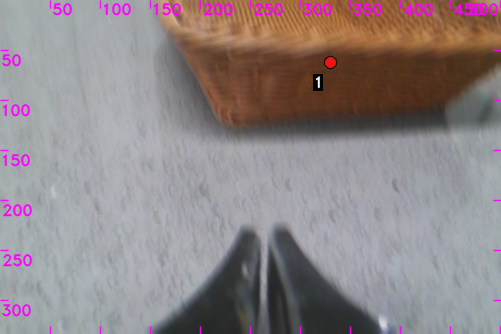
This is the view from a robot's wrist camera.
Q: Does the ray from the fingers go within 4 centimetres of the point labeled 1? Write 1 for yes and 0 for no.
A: 0
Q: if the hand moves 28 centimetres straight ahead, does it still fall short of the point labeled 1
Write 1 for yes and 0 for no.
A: 0
